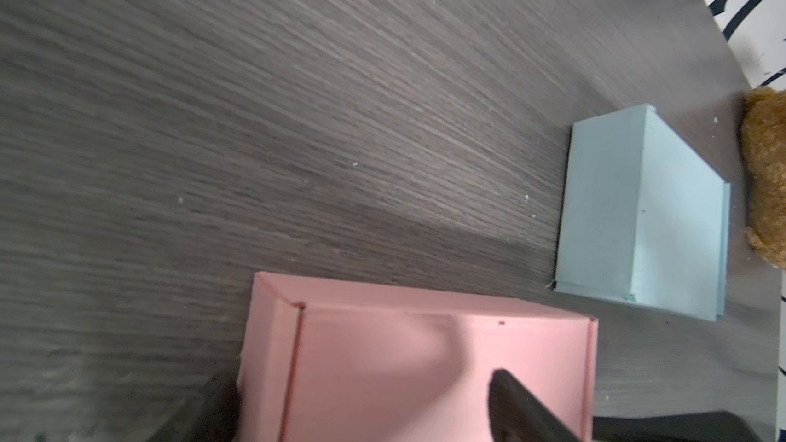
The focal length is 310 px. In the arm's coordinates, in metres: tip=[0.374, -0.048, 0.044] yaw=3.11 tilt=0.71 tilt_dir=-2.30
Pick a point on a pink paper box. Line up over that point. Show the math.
Pink paper box: at (368, 363)
Going straight down, the gripper lands at: (357, 392)
Gap right in the picture ≈ -0.003 m
Gap up in the picture ≈ 0.013 m
Picture right, in the arm's axes = (cos(yaw), sin(yaw)) = (cos(3.11), sin(3.11)) = (-1.000, 0.032)
Picture up, in the arm's axes = (-sin(yaw), cos(yaw)) = (-0.032, -1.000)
Move = gap right × picture right + gap up × picture up = -0.003 × (-1.000, 0.032) + 0.013 × (-0.032, -1.000) = (0.003, -0.013) m
Goal = tip + move = (0.374, -0.048) + (0.003, -0.013) = (0.377, -0.061) m
Length of the move = √(0.003² + (-0.013)²) = 0.013 m
Already lined up (within 0.02 m)? 0.013 < 0.02, so yes
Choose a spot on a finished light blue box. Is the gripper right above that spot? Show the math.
Finished light blue box: at (644, 227)
Going straight down, the gripper lands at: (357, 392)
Gap right in the picture ≈ 0.169 m
Gap up in the picture ≈ 0.047 m
Picture right, in the arm's axes = (cos(yaw), sin(yaw)) = (cos(3.11), sin(3.11)) = (-1.000, 0.032)
Picture up, in the arm's axes = (-sin(yaw), cos(yaw)) = (-0.032, -1.000)
Move = gap right × picture right + gap up × picture up = 0.169 × (-1.000, 0.032) + 0.047 × (-0.032, -1.000) = (-0.171, -0.042) m
Goal = tip + move = (0.374, -0.048) + (-0.171, -0.042) = (0.203, -0.090) m
Length of the move = √((-0.171)² + (-0.042)²) = 0.176 m
Lined up (within 0.02 m)? 0.176 ≥ 0.02, so no
